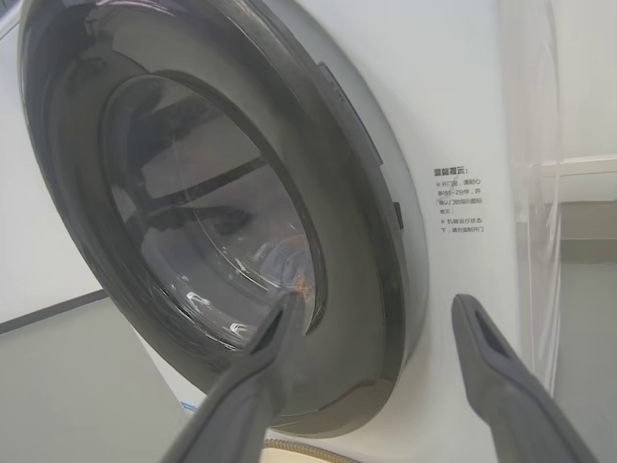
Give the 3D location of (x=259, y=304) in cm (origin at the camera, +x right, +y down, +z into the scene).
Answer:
(-6.9, 10.3, 53.5)

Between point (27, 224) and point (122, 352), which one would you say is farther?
point (27, 224)

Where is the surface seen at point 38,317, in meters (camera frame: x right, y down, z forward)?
(-1.190, 0.388, 1.789)

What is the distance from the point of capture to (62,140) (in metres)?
0.445

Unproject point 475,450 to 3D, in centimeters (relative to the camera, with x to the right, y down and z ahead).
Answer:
(16.4, 21.8, 33.2)

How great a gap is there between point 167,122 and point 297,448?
450 mm

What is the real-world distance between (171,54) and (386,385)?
295 mm

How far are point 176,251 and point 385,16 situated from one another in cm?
40.8

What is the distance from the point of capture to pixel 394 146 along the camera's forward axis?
0.260 metres

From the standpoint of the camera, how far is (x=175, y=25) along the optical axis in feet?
0.888

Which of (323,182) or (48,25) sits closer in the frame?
(323,182)

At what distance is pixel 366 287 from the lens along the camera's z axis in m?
0.262

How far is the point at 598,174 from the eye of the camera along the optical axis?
38.71 inches

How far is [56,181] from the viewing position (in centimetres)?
48.0

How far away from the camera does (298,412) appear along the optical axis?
0.383 m

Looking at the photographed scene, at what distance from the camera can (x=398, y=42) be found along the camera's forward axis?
0.232 meters

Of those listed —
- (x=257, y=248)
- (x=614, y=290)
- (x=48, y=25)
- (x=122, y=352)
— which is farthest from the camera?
(x=122, y=352)

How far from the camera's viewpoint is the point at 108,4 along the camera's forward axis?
0.303 m

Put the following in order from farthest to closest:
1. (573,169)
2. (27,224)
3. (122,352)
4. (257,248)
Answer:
(27,224)
(122,352)
(573,169)
(257,248)

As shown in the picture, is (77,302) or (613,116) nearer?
(613,116)

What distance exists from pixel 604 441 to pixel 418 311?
1.652ft

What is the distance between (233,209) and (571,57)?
974 mm

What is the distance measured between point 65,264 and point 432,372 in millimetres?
1868
